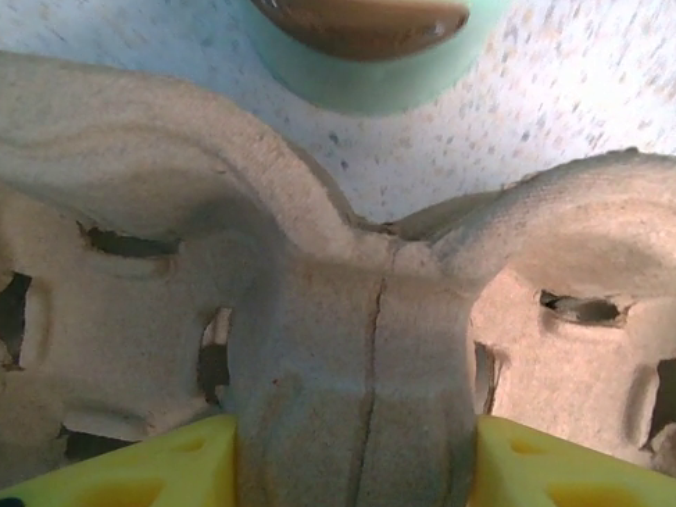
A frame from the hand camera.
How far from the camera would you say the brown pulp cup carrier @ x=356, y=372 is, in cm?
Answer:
8.0 centimetres
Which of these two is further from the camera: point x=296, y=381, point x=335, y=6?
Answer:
Point x=335, y=6
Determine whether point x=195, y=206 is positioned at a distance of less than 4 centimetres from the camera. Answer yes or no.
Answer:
No
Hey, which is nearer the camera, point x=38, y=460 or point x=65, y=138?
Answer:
Point x=65, y=138
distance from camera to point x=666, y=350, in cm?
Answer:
10.7 centimetres
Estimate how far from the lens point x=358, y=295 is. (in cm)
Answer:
8.1 centimetres
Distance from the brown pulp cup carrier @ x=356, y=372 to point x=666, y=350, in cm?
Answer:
6.9 centimetres
